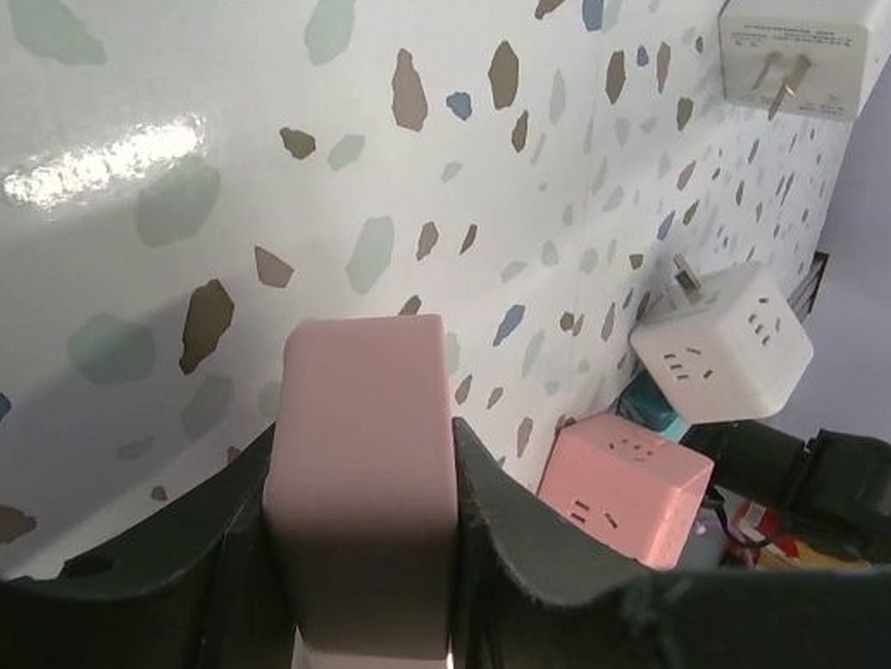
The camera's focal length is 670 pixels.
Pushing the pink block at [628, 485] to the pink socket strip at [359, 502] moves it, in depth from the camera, closer
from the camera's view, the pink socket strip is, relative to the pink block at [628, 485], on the left.
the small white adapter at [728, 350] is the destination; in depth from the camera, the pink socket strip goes farther
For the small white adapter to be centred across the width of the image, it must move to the left.
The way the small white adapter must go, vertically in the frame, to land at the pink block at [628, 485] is down.
